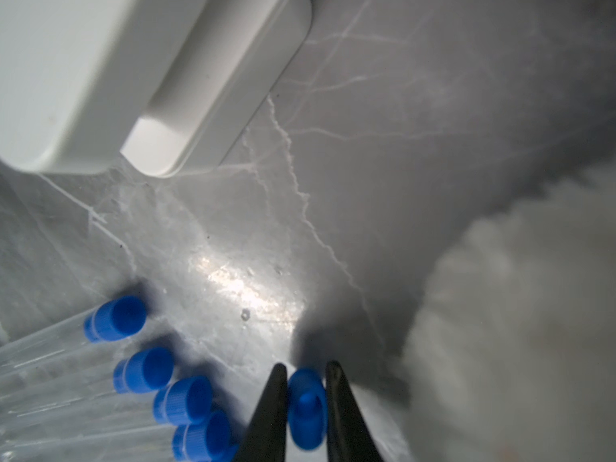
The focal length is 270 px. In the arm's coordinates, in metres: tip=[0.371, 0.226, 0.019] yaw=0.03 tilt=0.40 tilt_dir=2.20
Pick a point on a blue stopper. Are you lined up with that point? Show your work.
Blue stopper: pixel (306, 411)
Spot straight below the gripper: (300, 378)
Gap right in the image: about 0.003 m
Gap up in the image: about -0.009 m
Image right, in the arm's axes = (cos(yaw), sin(yaw)) = (cos(0.03), sin(0.03)) = (1.000, 0.030)
Image up, in the arm's axes = (-sin(yaw), cos(yaw)) = (-0.030, 1.000)
Move = gap right * image right + gap up * image up = 0.003 * (1.000, 0.030) + (-0.009) * (-0.030, 1.000) = (0.003, -0.009) m
New position = tip + move = (0.371, 0.226) + (0.003, -0.009) = (0.374, 0.217) m
Length of the move = sqrt(0.003^2 + (-0.009)^2) = 0.009 m
Lined up (within 0.02 m)? 0.009 < 0.02, so yes
